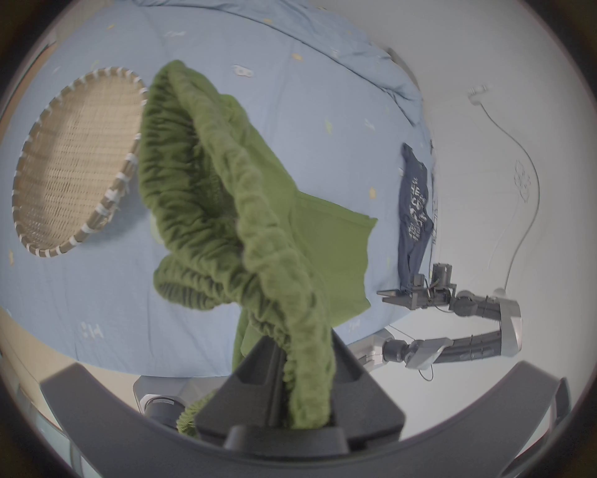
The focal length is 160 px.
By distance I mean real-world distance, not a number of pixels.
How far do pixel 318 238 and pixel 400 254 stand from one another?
0.405 meters

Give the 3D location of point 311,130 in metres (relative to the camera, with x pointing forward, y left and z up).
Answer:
(0.326, -0.028, 0.249)

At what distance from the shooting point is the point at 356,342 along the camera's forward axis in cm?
44.3

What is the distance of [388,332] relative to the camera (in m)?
0.520

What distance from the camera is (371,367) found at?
1.443ft

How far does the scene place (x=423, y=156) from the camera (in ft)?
2.317

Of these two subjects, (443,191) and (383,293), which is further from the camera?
(443,191)

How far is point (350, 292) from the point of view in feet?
1.225

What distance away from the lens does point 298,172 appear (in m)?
0.316

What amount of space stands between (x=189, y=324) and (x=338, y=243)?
327 millimetres

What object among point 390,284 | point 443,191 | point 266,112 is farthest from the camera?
point 443,191

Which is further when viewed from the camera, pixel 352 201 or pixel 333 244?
pixel 352 201

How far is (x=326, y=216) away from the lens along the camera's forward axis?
0.323 meters

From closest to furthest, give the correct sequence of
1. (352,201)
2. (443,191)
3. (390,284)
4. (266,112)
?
(266,112)
(352,201)
(390,284)
(443,191)

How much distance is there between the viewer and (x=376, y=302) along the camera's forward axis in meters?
0.484

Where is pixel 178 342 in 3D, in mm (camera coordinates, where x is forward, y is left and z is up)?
(211, 213, -183)

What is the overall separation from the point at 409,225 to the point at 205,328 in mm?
727

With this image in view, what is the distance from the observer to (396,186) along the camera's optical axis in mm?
525

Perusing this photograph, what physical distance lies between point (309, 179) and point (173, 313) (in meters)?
0.362

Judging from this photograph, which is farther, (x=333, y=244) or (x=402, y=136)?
(x=402, y=136)

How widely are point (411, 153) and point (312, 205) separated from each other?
586 millimetres

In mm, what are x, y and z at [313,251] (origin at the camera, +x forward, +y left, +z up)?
(304, -28, -24)

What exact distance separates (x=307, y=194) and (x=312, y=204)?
0.121ft
